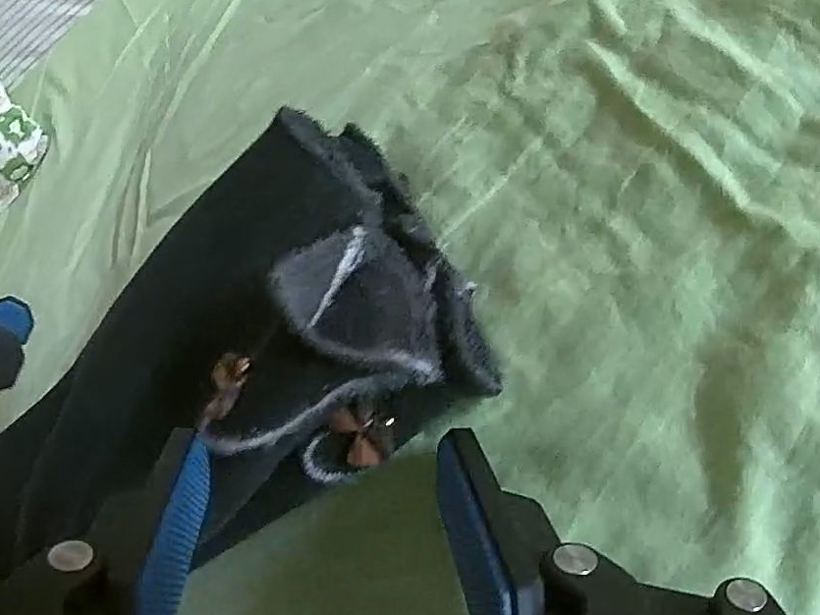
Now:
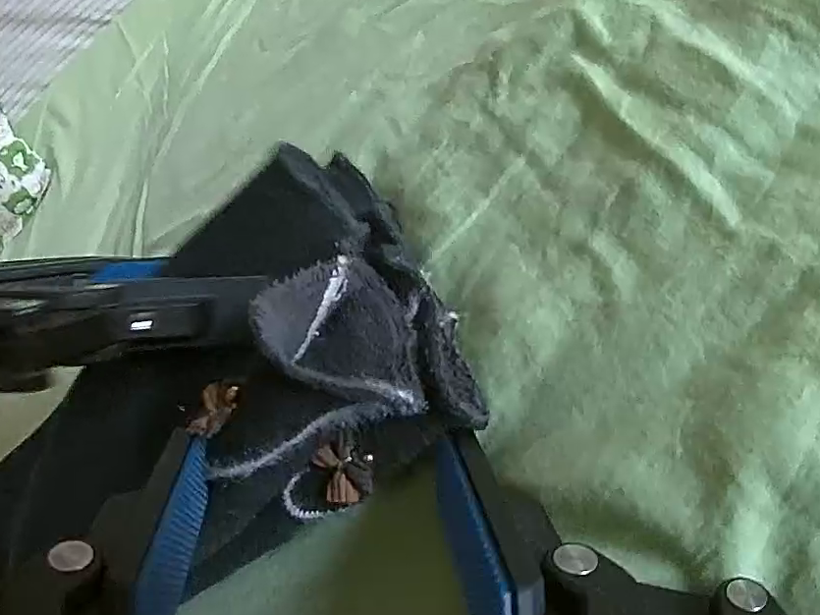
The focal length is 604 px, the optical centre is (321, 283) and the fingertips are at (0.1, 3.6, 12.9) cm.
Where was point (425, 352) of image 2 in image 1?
[445, 320]
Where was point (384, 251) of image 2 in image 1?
[402, 222]
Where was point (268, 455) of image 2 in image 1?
[283, 427]
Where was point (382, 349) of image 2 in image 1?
[401, 319]
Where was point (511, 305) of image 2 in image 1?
[532, 276]
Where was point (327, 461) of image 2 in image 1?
[346, 425]
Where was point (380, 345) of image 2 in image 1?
[398, 315]
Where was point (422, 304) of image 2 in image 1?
[440, 274]
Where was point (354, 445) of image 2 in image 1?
[373, 411]
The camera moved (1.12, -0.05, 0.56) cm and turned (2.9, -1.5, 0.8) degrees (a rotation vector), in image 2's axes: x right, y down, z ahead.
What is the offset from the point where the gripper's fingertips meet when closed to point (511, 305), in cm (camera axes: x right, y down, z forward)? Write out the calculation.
In image 1: (532, 276)
Lens distortion: too large to triangulate
Depth by eye ≈ 13.0 cm
Right of the camera = (x − centre x) × depth / focal length = (511 − 321) × 13.0 / 604 = 4.1 cm
Down from the camera = (y − centre y) × depth / focal length = (305 − 283) × 13.0 / 604 = 0.5 cm
Offset = (right, down, depth) − fingertips = (4.1, 0.5, 13.0) − (0.1, 3.6, 12.9) = (4.0, -3.1, 0.1) cm
Between the fingers? no
